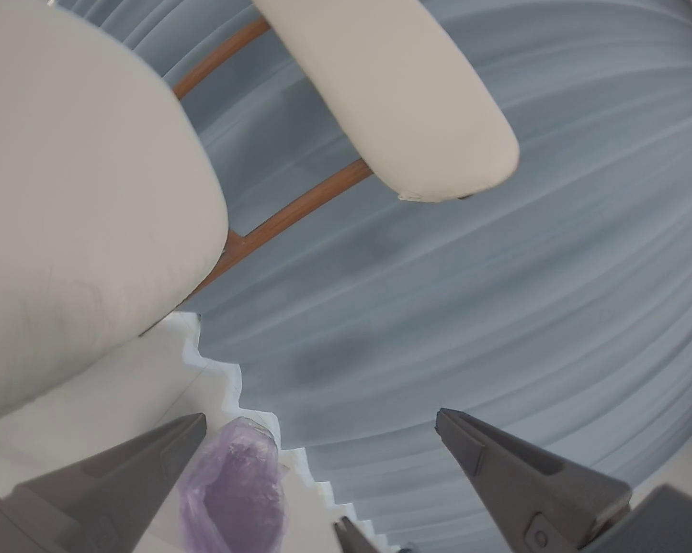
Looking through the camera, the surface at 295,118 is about 39 cm away.
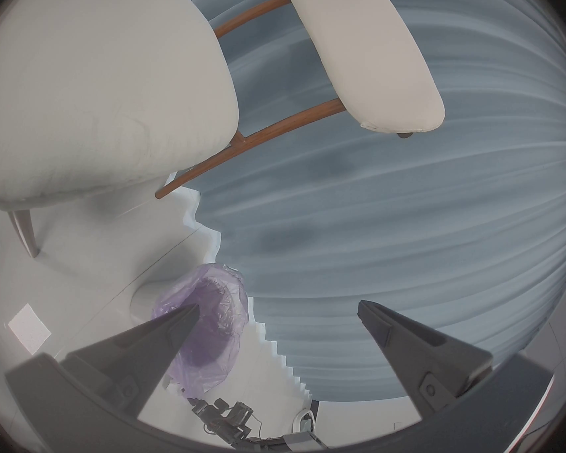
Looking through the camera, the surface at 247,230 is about 68 cm away.
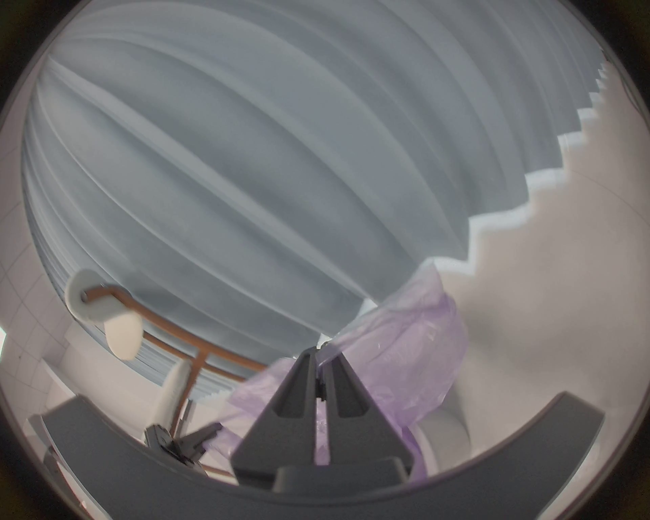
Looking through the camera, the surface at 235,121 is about 22 cm away.
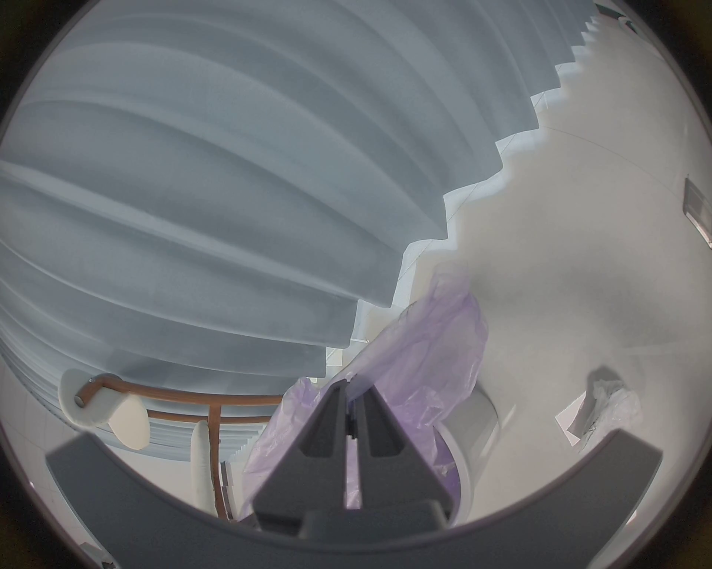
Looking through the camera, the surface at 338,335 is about 54 cm away.
